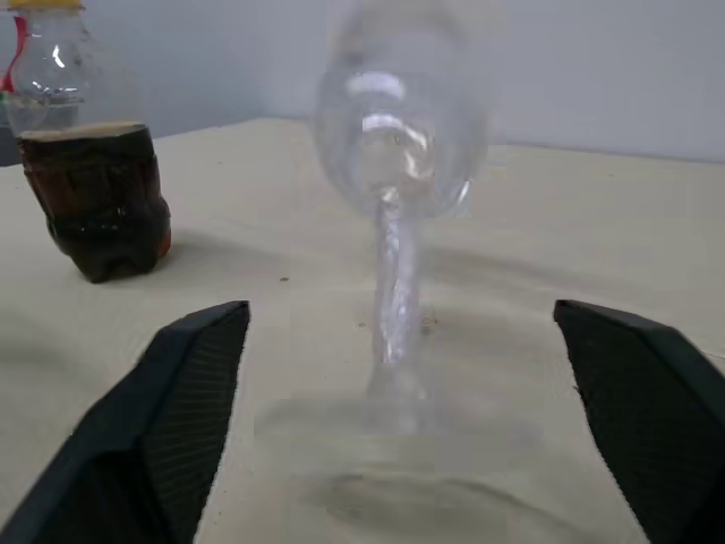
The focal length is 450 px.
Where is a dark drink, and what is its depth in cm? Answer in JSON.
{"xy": [92, 175], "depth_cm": 23.2}
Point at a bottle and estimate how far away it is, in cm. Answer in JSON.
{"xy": [82, 133], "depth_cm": 22.4}
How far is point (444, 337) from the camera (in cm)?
19.4
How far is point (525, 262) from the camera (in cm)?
25.9
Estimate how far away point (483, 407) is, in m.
0.149
